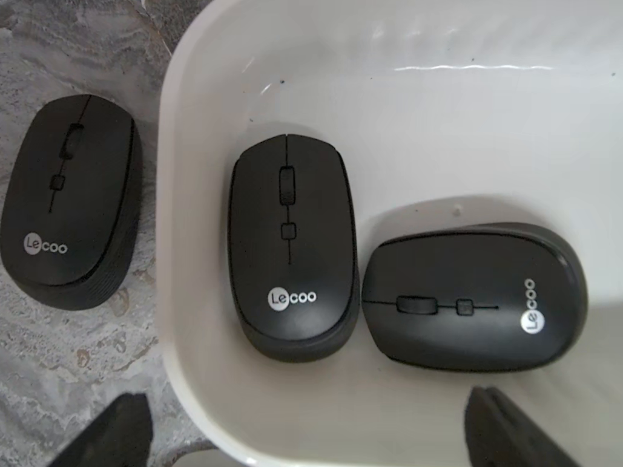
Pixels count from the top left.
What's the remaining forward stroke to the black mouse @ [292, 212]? 8.8 centimetres
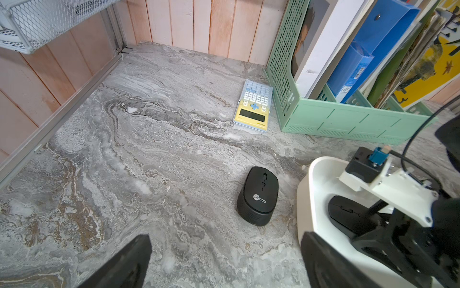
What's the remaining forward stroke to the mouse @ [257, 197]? 12.3 centimetres
